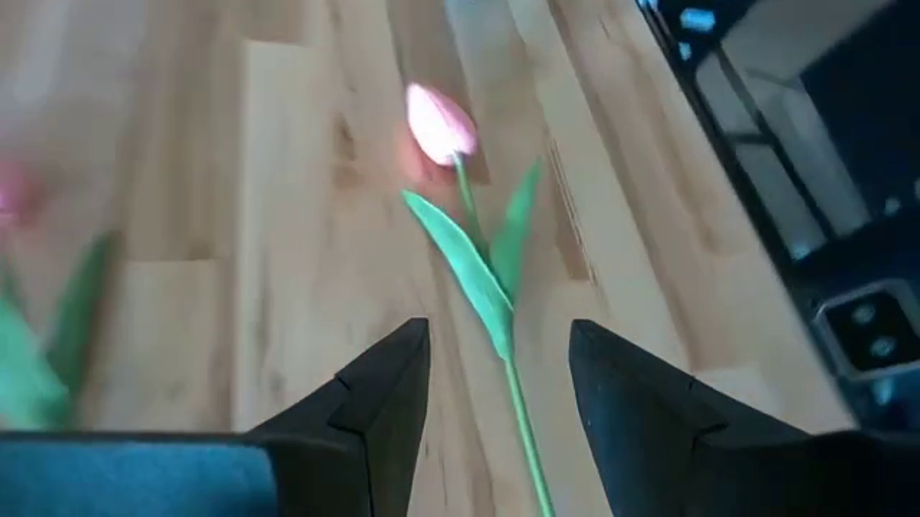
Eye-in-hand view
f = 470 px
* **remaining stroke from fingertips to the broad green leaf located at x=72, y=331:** 2.4 inches
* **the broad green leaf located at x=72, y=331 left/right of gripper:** Left
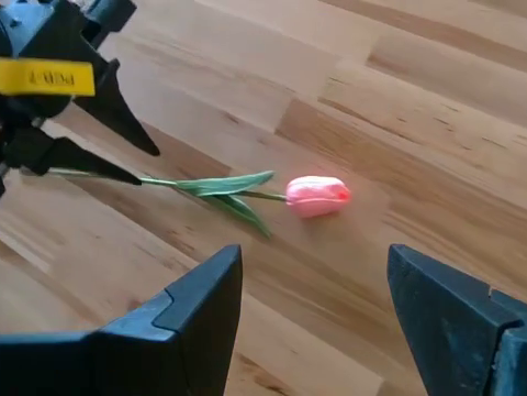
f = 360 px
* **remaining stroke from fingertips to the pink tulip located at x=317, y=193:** 6.4 inches
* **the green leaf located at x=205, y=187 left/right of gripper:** Left
